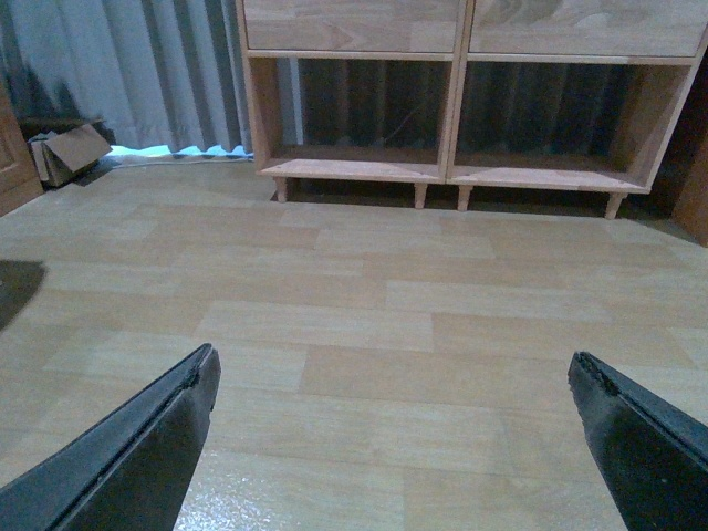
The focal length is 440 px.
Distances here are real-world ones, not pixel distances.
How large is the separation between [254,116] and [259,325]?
2.256ft

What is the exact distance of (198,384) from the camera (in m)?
0.089

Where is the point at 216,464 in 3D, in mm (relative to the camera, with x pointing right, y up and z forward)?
(-203, -284, 648)

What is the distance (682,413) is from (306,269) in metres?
1.031

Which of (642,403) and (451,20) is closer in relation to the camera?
(642,403)

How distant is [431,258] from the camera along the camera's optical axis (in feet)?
3.760

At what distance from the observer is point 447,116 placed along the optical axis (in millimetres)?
1238

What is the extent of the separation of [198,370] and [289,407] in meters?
0.685

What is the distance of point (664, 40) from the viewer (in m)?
1.066

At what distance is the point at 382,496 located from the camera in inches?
23.95

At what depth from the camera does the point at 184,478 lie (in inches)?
3.41

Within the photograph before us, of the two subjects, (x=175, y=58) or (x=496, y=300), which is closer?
(x=496, y=300)

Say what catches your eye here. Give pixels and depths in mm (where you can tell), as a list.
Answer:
- cardboard box (66,153): 1515 mm
- shelf (354,168)

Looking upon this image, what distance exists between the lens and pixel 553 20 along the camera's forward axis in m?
1.058

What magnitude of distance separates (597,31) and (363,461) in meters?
1.123

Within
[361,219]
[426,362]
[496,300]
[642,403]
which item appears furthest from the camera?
[361,219]

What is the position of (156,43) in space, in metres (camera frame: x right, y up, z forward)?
(-0.677, 0.784, 1.505)

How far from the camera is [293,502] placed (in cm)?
59.9
